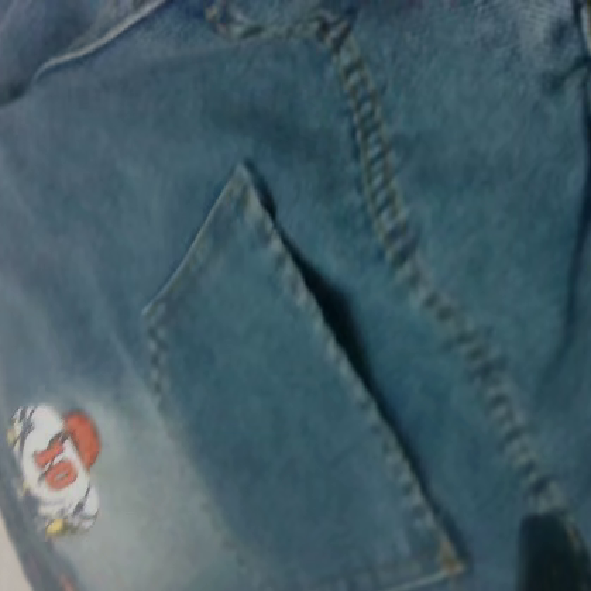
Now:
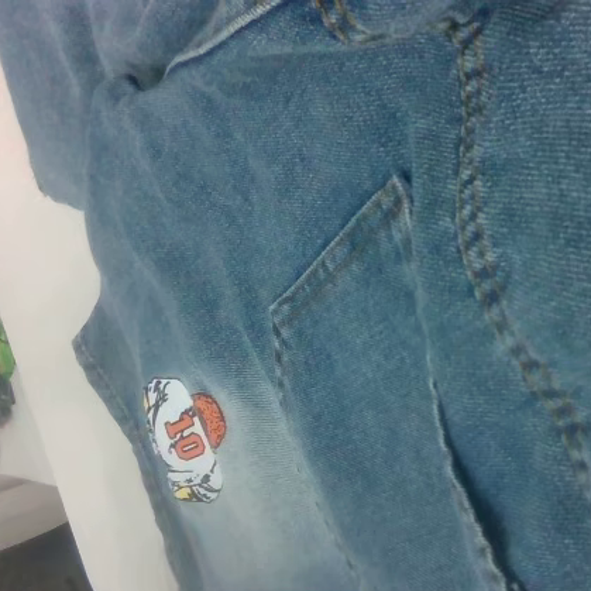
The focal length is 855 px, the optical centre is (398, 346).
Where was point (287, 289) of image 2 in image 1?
[161, 289]
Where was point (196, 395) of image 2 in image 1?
[68, 415]
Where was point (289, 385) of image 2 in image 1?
[168, 387]
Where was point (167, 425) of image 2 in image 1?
[34, 456]
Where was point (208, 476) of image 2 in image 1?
[81, 503]
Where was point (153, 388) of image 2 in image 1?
[18, 418]
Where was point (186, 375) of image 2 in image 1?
[56, 397]
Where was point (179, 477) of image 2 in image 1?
[51, 510]
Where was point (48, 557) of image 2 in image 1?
out of view
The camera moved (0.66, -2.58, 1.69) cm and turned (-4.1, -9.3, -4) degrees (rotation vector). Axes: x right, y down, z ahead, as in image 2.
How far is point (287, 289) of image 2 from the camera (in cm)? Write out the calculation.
In image 1: (161, 289)
Lens distortion: small
With the camera's turn undone = (161, 289) rotated by (4.1, 9.3, 4) degrees = (310, 218)
Parallax in y = 218 - 289 = -71 px
Pixels from centre = 218 - 346 = -128 px
Depth = (focal length · move down - pixels from centre · move ahead) / parallax = (855 · (-2.58) - (-128) · 1.69) / (-71) = (-2205.9 - (-216.32)) / (-71) = -1989.58 / (-71) = 28.0 cm
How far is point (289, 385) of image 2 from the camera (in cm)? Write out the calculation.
In image 1: (168, 387)
Lens distortion: small
With the camera's turn undone = (168, 387) rotated by (4.1, 9.3, 4) degrees = (312, 314)
Parallax in y = 314 - 385 = -71 px
Pixels from centre = 314 - 346 = -32 px
Depth = (focal length · move down - pixels from centre · move ahead) / parallax = (855 · (-2.58) - (-32) · 1.69) / (-71) = (-2205.9 - (-54.08)) / (-71) = -2151.82 / (-71) = 30.3 cm
